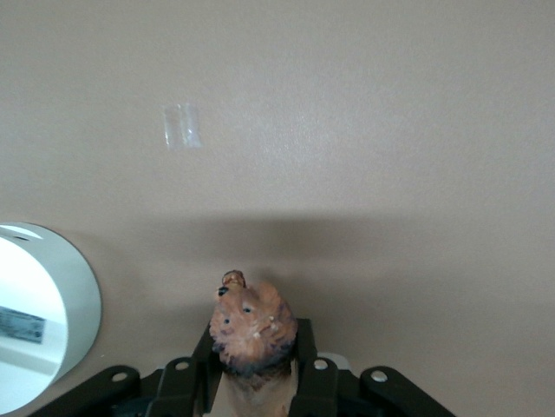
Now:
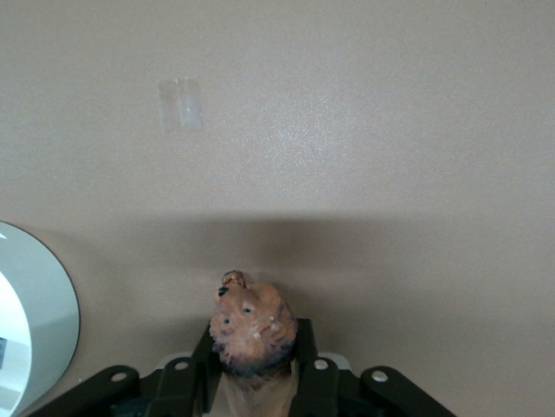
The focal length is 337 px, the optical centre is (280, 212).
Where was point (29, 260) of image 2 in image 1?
[61, 256]
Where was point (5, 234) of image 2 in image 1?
[41, 235]
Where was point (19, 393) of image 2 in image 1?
[57, 364]
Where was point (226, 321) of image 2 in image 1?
moved
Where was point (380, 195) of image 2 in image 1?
[349, 199]
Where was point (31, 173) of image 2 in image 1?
[59, 184]
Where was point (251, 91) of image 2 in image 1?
[241, 114]
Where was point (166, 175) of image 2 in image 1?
[171, 184]
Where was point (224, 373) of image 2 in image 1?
on the gripper
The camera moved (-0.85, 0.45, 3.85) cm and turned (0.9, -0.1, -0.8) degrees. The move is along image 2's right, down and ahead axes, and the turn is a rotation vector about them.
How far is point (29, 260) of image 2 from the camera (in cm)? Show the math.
Same point in image 1: (61, 256)
Lens distortion: small
With the camera's turn undone = (61, 256) rotated by (-0.9, 0.1, 0.8) degrees = (61, 258)
Shift in x = 61 - 29 = 32 px
Pixels from centre = 61 - 280 = -219 px
Depth = (focal length * move right - pixels from centre * move ahead) / shift = (337 * (-0.85) - (-219) * 3.85) / 32 = (-286.45 - (-843.15)) / 32 = 556.7 / 32 = 17.4 cm
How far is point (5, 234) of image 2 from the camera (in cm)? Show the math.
Same point in image 1: (41, 235)
Lens distortion: small
With the camera's turn undone = (41, 235) rotated by (-0.9, 0.1, 0.8) degrees = (41, 237)
Shift in x = 41 - 5 = 36 px
Pixels from centre = 41 - 280 = -239 px
Depth = (focal length * move right - pixels from centre * move ahead) / shift = (337 * (-0.85) - (-239) * 3.85) / 36 = (-286.45 - (-920.15)) / 36 = 633.7 / 36 = 17.6 cm
